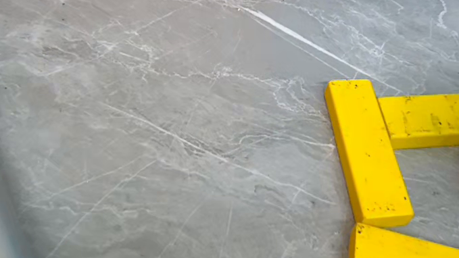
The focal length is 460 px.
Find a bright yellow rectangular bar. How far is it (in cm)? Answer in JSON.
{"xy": [431, 121], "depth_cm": 28.8}
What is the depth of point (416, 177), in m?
0.279
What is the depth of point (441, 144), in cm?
28.9
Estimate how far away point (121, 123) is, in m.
0.284
